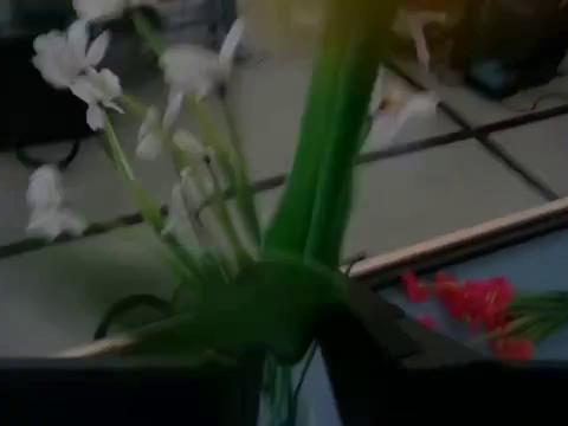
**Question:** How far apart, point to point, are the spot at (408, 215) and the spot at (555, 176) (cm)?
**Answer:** 77.5 cm

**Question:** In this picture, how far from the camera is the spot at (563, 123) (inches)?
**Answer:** 84.7 in

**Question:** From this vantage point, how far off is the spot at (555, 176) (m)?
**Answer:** 1.861 m

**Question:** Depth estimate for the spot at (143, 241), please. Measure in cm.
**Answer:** 156.1 cm

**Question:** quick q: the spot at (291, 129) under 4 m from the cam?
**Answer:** yep

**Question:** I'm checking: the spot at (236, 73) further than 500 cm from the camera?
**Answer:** nope

